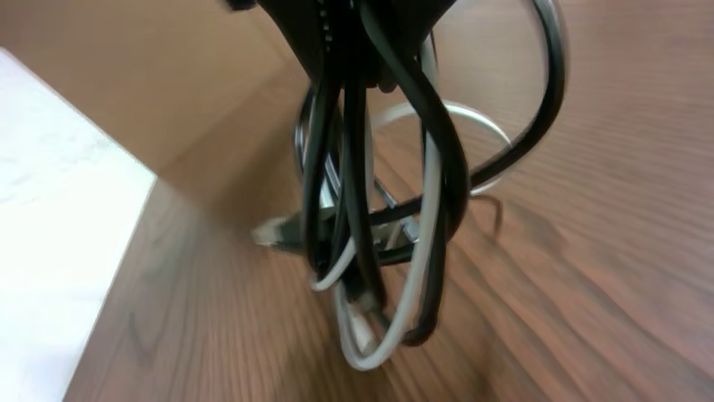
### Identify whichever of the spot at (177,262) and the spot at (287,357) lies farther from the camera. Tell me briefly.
The spot at (177,262) is more distant.

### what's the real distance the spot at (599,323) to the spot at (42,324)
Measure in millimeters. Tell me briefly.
Approximately 444 mm.

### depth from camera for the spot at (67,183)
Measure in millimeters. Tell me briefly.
Estimated at 539 mm.

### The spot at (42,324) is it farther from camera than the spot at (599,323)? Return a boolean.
true

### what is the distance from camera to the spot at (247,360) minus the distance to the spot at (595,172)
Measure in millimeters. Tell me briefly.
About 46 mm.

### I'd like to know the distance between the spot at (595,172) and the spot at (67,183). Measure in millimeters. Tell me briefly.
About 659 mm.

